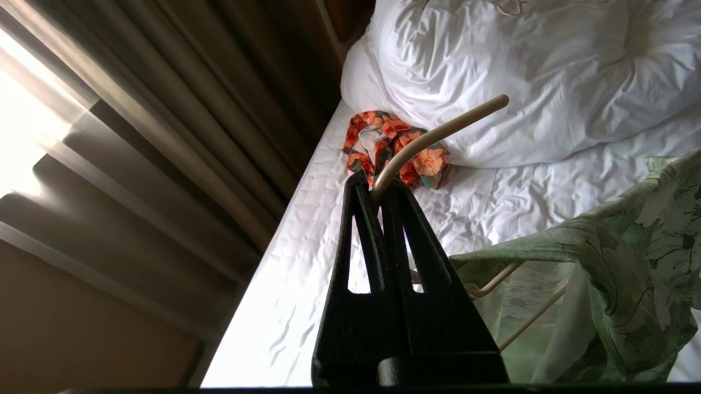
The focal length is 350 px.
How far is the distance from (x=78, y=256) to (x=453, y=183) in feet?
4.873

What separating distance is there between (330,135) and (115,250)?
106.0 centimetres

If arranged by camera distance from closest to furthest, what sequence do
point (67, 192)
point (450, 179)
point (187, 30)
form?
point (450, 179), point (67, 192), point (187, 30)

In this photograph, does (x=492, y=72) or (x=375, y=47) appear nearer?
(x=492, y=72)

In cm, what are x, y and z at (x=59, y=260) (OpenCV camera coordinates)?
(-114.7, 24.8, 136.7)

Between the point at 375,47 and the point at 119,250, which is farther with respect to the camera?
the point at 119,250

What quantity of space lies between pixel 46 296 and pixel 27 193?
396 millimetres

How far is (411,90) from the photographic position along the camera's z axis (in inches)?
41.61

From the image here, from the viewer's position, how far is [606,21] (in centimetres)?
88.9

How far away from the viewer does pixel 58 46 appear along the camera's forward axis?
1.230 meters

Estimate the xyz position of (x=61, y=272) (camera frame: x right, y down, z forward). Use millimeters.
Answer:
(-1146, 296, 1371)

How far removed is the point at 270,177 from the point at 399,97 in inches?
40.67

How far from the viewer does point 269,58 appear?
6.237ft

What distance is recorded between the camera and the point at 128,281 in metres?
1.563

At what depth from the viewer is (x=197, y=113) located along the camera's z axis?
5.222 ft

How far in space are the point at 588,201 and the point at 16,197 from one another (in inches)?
72.05

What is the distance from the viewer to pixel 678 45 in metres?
0.858

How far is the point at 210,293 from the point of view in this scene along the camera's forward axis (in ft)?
6.122

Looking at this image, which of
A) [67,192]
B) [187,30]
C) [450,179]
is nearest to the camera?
[450,179]

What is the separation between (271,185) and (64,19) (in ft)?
3.545

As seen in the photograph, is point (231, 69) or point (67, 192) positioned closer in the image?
point (67, 192)

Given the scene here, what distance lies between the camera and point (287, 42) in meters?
2.008

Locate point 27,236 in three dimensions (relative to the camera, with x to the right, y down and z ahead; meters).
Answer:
(-1.202, 0.144, 1.288)
